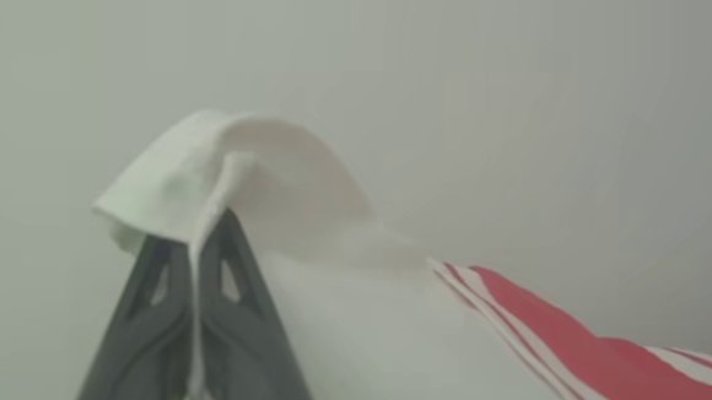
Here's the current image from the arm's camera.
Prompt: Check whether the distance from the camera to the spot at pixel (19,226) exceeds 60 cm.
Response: No

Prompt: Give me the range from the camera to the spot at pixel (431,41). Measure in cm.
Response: About 35.3 cm.

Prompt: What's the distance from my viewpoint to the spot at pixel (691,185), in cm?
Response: Somewhere near 40.0 cm.

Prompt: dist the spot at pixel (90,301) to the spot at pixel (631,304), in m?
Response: Just about 0.326 m.

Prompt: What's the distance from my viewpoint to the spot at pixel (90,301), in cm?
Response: 33.2 cm from the camera.

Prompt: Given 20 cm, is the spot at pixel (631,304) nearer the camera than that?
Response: No

